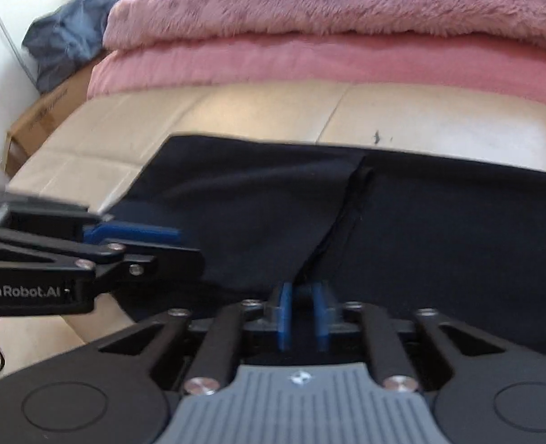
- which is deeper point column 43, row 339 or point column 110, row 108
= point column 110, row 108
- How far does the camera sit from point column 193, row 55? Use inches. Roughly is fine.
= 18
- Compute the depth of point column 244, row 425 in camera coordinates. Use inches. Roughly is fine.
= 2
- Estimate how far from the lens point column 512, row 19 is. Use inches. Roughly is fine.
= 9
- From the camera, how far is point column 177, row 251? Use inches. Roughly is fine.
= 6
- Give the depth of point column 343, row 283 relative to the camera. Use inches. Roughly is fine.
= 7
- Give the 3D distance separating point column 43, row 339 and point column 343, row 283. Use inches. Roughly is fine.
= 10
